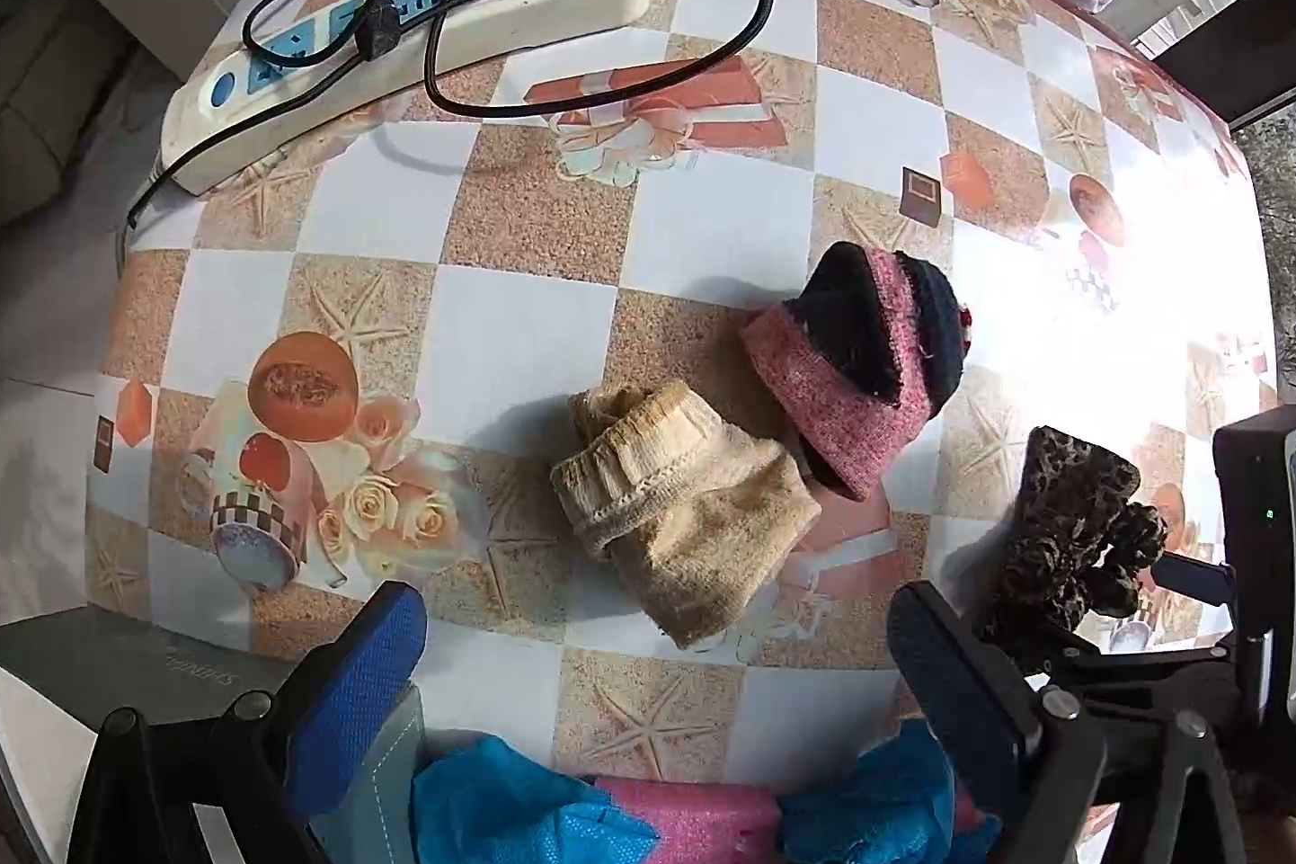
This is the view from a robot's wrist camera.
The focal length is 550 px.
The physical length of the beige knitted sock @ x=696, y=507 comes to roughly 3 in.
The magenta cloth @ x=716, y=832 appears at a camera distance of 6 in.
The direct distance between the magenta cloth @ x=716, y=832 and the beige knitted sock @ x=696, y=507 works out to 5 in.
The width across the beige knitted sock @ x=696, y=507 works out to 2 in.
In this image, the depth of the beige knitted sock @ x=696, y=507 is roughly 6 in.
